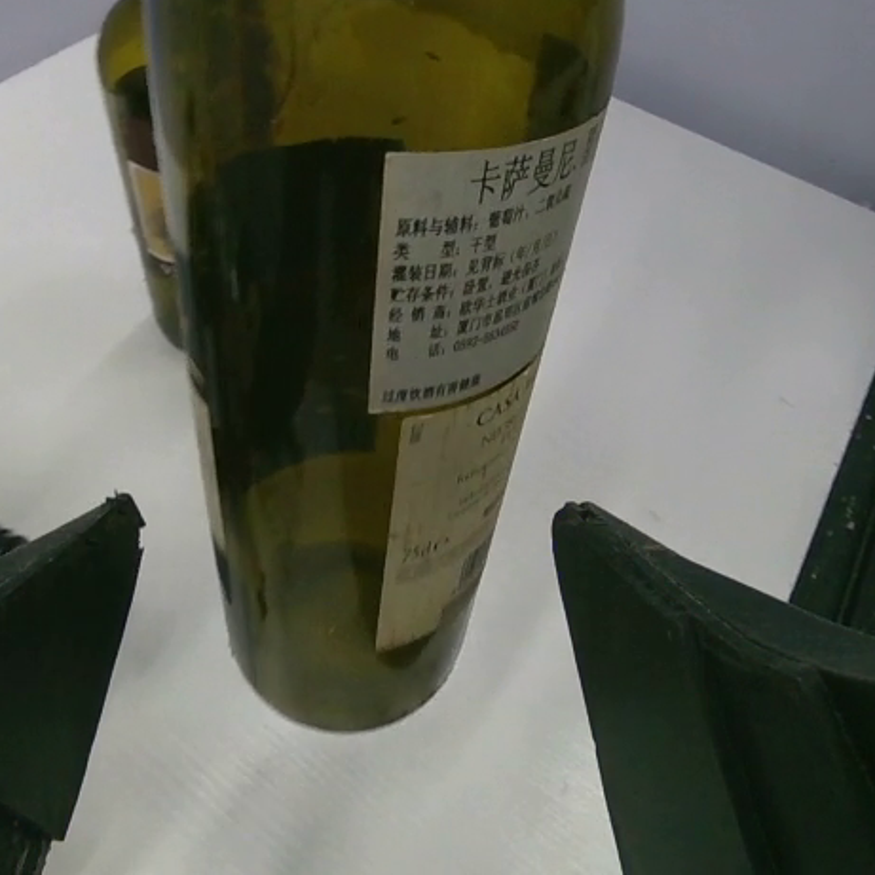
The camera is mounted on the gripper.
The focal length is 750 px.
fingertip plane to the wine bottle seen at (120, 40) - 10in.
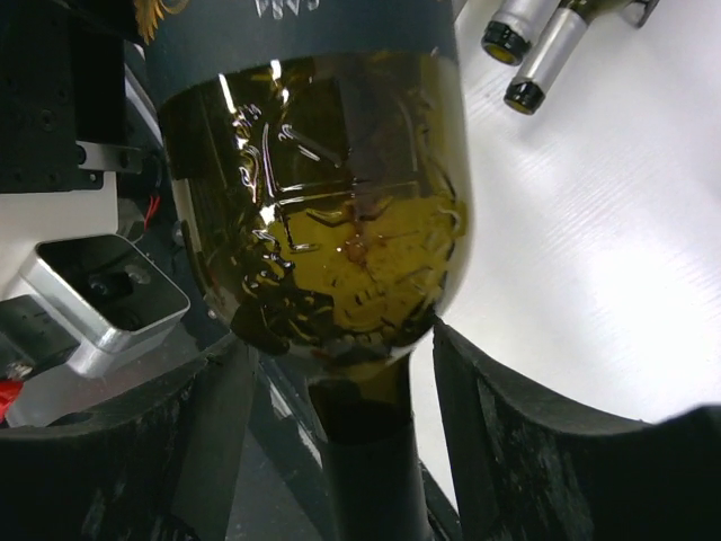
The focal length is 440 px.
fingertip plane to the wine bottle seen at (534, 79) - 9in.
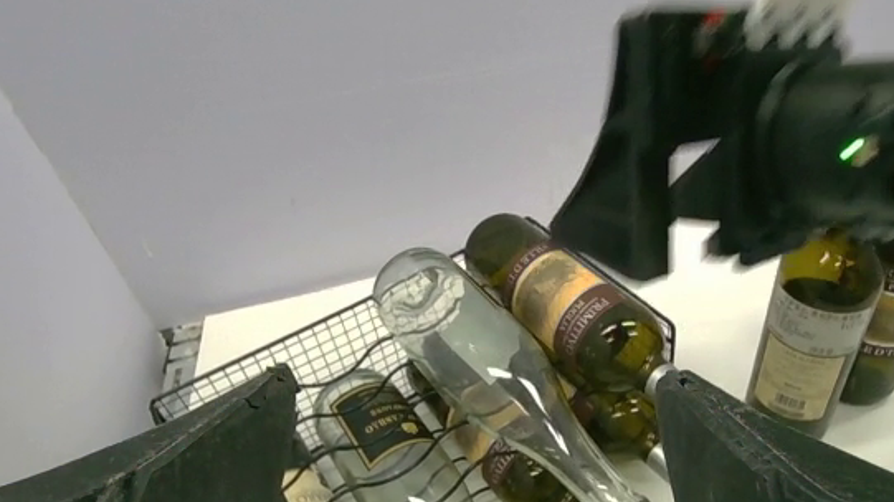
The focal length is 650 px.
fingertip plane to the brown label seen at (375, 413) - 8in.
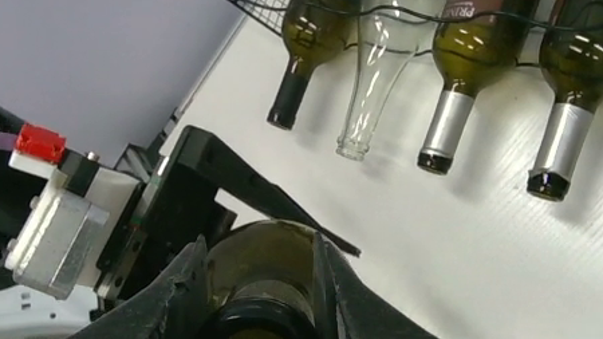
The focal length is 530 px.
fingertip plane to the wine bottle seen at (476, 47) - 11in.
